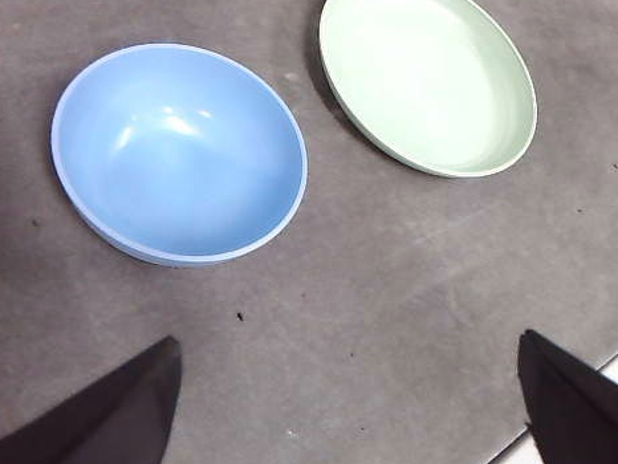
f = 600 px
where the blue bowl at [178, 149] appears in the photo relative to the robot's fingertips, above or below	Above.
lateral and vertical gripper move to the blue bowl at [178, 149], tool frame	0.110 m left, 0.028 m down.
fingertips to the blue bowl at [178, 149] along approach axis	0.263 m.
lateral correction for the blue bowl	0.110 m left.
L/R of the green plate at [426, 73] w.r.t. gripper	Right.
